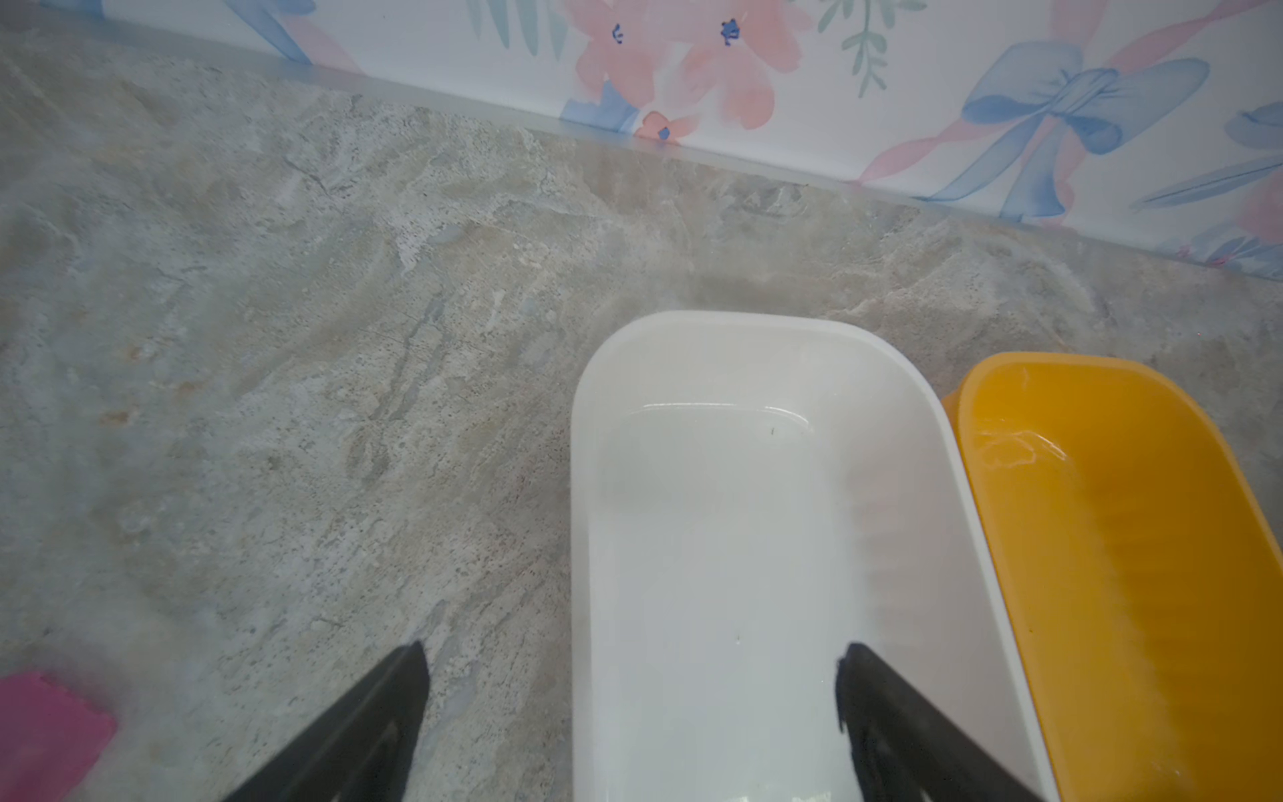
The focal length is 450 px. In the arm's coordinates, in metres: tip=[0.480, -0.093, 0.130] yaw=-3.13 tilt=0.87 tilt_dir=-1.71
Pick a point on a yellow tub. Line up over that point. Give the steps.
Yellow tub: pixel (1138, 561)
Going straight down, the gripper lands at: (578, 641)
Gap right in the picture ≈ 0.292 m
Gap up in the picture ≈ 0.033 m
Picture right, in the arm's axes = (cos(yaw), sin(yaw)) = (cos(-3.13), sin(-3.13)) = (-1.000, -0.012)
Picture up, in the arm's axes = (-sin(yaw), cos(yaw)) = (0.012, -1.000)
Move = gap right × picture right + gap up × picture up = 0.292 × (-1.000, -0.012) + 0.033 × (0.012, -1.000) = (-0.292, -0.037) m
Goal = tip + move = (0.480, -0.093) + (-0.292, -0.037) = (0.188, -0.130) m
Distance to move = √((-0.292)² + (-0.037)²) = 0.294 m
Lined up before moving (within 0.02 m)? 0.294 ≥ 0.02, so no
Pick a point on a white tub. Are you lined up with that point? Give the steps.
White tub: pixel (777, 532)
Going straight down, the gripper lands at: (578, 641)
Gap right in the picture ≈ 0.098 m
Gap up in the picture ≈ 0.045 m
Picture right, in the arm's axes = (cos(yaw), sin(yaw)) = (cos(-3.13), sin(-3.13)) = (-1.000, -0.012)
Picture up, in the arm's axes = (-sin(yaw), cos(yaw)) = (0.012, -1.000)
Move = gap right × picture right + gap up × picture up = 0.098 × (-1.000, -0.012) + 0.045 × (0.012, -1.000) = (-0.097, -0.046) m
Goal = tip + move = (0.480, -0.093) + (-0.097, -0.046) = (0.383, -0.139) m
Distance to move = √((-0.097)² + (-0.046)²) = 0.107 m
Lined up (within 0.02 m)? 0.107 ≥ 0.02, so no
